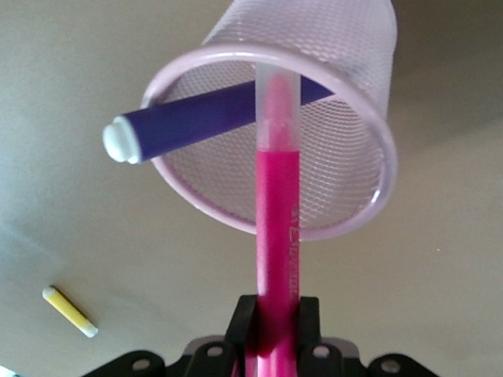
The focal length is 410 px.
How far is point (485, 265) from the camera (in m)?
0.320
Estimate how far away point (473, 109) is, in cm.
22.3
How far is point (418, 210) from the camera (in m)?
0.290
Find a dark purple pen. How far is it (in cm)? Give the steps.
Location: (193, 117)
Edge pixels: (175, 101), (188, 144)
Apparent size = sqrt((188 - 175)**2 + (144 - 101)**2) = 45 px
Actual size ~ 1.4 cm
Distance = focal length * actual size / apparent size = 410 * 1.4 / 45 = 12.8 cm
